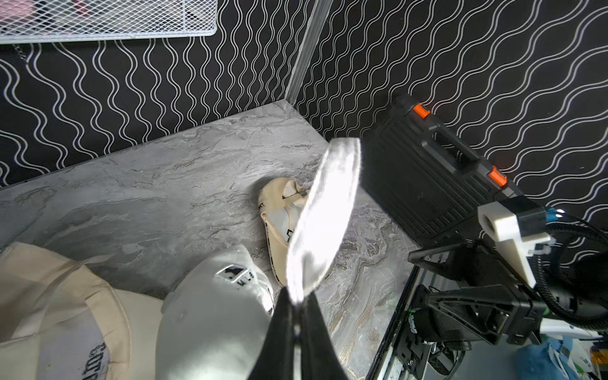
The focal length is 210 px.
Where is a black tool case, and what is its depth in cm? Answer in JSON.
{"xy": [429, 180], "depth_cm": 56.8}
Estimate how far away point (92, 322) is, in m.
0.266
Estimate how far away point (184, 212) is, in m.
0.476
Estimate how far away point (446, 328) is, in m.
0.428
